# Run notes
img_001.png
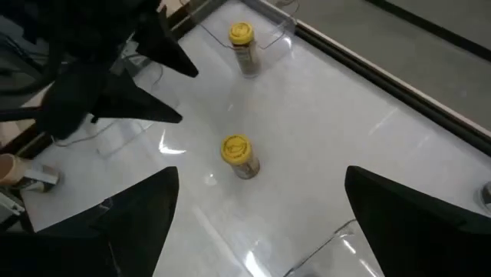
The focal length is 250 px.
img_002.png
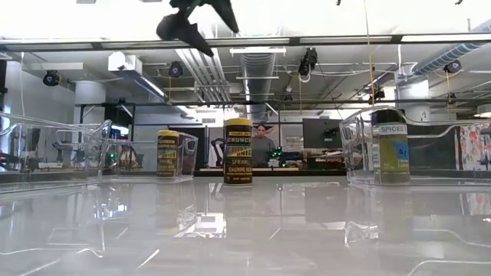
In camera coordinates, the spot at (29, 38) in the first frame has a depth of 212 mm.
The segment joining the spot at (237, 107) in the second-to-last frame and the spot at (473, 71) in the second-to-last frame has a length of 1495 mm.
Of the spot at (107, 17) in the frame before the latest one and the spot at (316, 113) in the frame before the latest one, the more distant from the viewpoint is the spot at (316, 113) in the frame before the latest one.
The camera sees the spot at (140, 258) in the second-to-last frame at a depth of 75 mm.
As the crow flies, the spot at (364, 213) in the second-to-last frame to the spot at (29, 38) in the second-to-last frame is 282 mm.
